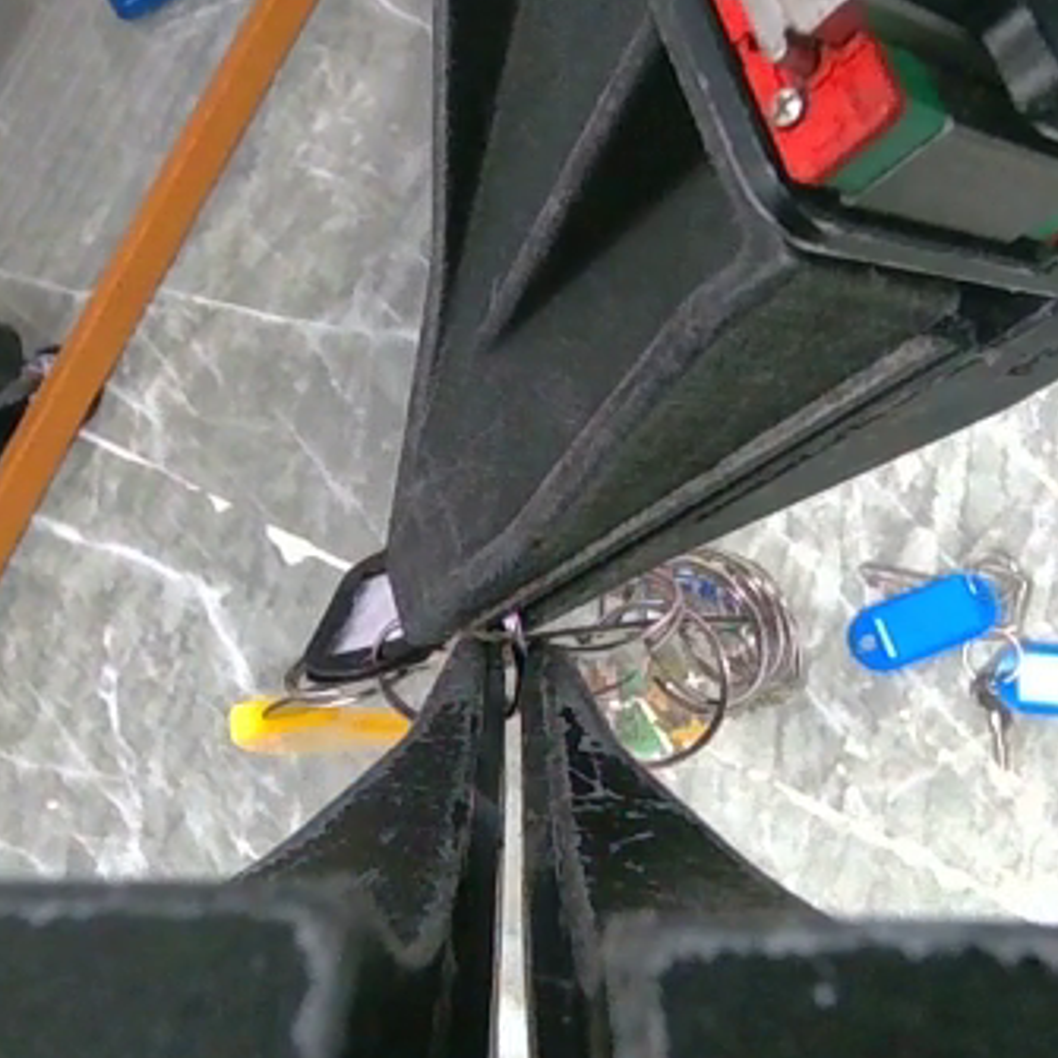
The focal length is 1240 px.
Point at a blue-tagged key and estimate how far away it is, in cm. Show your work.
Pixel: (923, 623)
Opposite edges: (855, 651), (995, 592)
Apparent span = sqrt((995 - 855)^2 + (651 - 592)^2) = 152 px
Actual span ≈ 4.8 cm
Depth = focal length * actual span / apparent span = 1240 * 4.8 / 152 = 39.2 cm
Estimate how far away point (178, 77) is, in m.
0.537
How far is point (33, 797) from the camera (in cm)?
48.1
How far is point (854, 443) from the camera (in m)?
0.118
